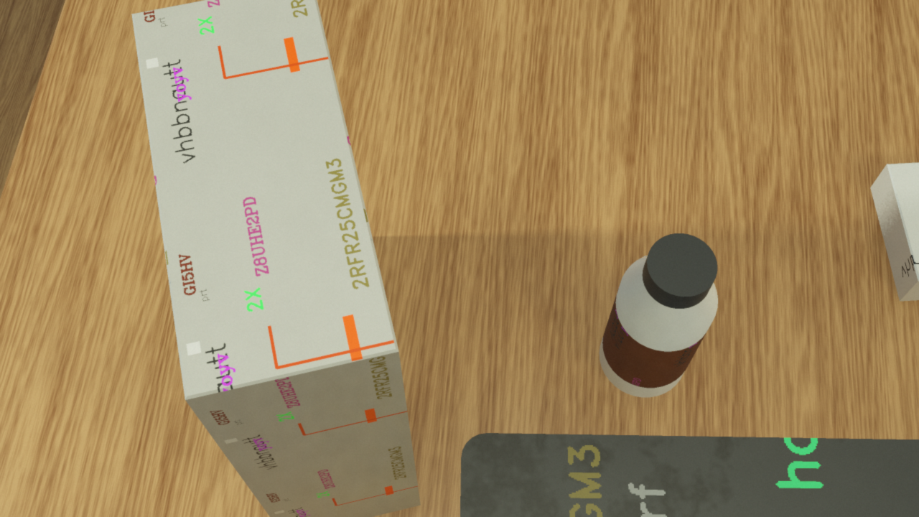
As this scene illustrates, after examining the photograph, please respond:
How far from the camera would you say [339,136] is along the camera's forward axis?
1.210 feet

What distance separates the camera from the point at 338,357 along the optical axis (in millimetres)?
334

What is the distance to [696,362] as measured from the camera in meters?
0.557

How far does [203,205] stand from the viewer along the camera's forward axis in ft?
1.171

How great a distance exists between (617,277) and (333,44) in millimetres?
222

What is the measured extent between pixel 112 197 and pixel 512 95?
23.4cm

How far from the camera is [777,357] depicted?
1.831 ft

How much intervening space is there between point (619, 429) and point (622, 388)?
0.020 m

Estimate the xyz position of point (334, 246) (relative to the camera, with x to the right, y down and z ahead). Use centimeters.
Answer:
(-4.0, -0.4, 35.0)

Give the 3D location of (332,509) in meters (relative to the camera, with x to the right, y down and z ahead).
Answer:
(-0.058, 0.114, 0.490)

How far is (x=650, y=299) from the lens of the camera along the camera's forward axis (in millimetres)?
470

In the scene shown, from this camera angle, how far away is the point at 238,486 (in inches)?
20.83

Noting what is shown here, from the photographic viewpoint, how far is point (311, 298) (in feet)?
1.124

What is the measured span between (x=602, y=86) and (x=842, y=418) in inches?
9.03

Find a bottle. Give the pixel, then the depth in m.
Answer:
(660, 316), 0.471 m

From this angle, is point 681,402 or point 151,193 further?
point 151,193

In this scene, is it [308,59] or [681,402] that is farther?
[681,402]

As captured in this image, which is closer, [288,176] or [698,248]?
[288,176]
